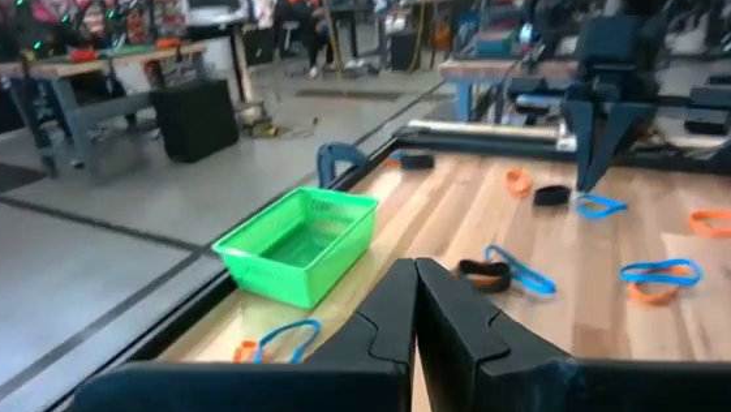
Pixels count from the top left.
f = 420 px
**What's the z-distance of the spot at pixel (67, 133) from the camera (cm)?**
Estimated at 319.9 cm.

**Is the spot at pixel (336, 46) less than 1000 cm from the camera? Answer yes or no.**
Yes

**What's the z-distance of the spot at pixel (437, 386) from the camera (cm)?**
Estimated at 8.1 cm.

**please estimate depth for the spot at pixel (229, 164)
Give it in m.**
The camera is 3.365 m from the spot at pixel (229, 164).

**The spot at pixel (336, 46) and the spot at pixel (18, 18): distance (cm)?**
Best guess: 311.9 cm.

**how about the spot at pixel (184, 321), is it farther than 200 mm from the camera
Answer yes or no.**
Yes

